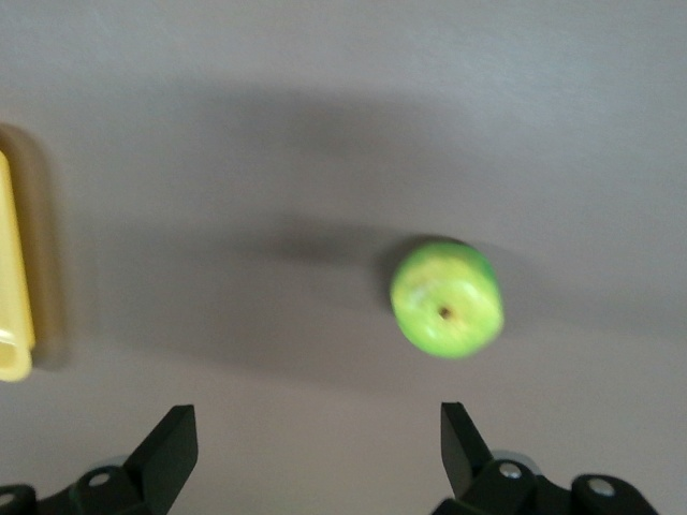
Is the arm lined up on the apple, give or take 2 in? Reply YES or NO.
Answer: NO
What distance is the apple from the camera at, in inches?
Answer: 11.0
